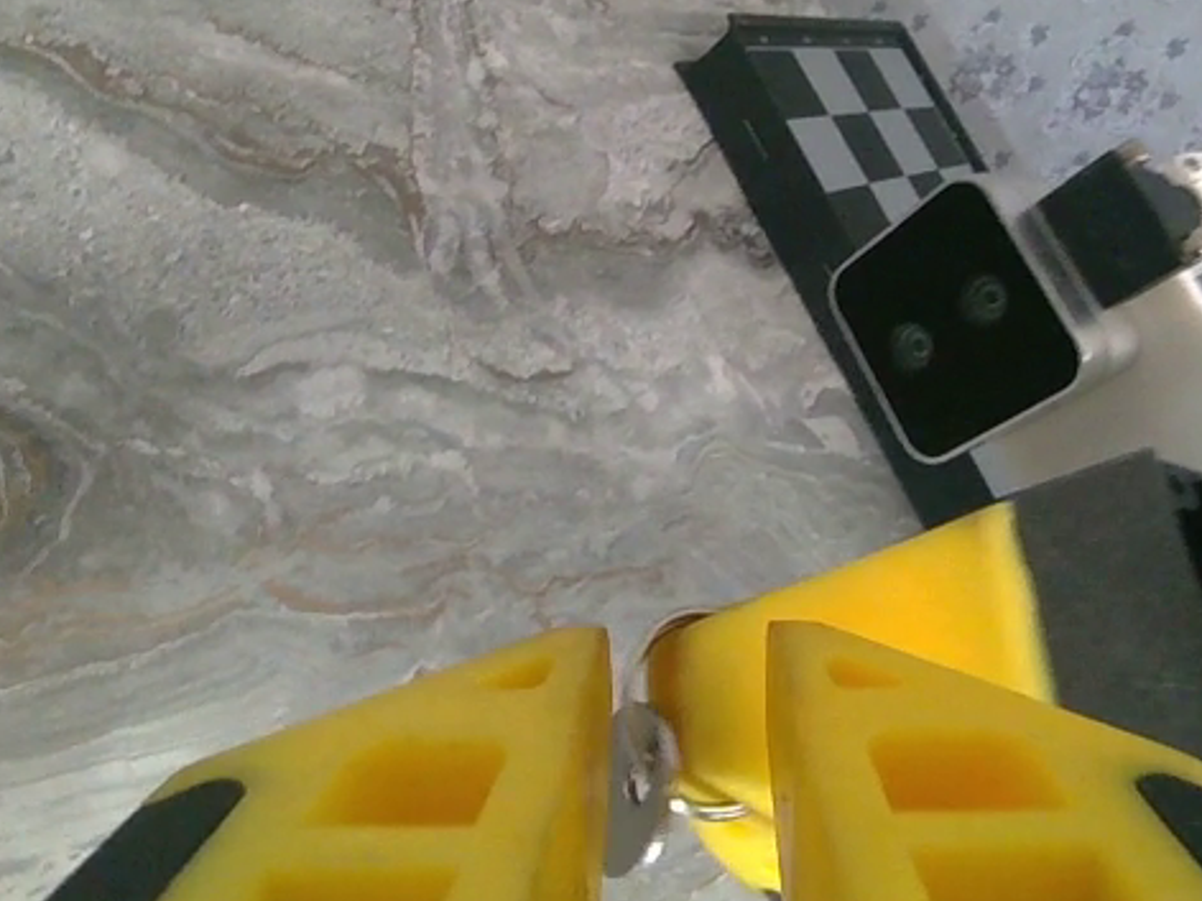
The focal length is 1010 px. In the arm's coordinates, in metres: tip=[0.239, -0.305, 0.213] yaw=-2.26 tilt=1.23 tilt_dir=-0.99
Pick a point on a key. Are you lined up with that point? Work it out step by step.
Key: at (639, 774)
Spot straight below the gripper: (619, 704)
Gap right in the image ~ 0.004 m
Gap up in the image ~ -0.005 m
Image right, in the arm's axes = (cos(yaw), sin(yaw)) = (cos(-2.26), sin(-2.26)) = (-0.636, -0.772)
Image up, in the arm's axes = (-sin(yaw), cos(yaw)) = (0.772, -0.636)
Move = gap right * image right + gap up * image up = 0.004 * (-0.636, -0.772) + (-0.005) * (0.772, -0.636) = (-0.006, 0.000) m
Goal = tip + move = (0.239, -0.305) + (-0.006, 0.000) = (0.233, -0.305) m
Distance to move = sqrt((-0.006)**2 + 0.000**2) = 0.006 m
Lined up (within 0.02 m)? 0.006 < 0.02, so yes
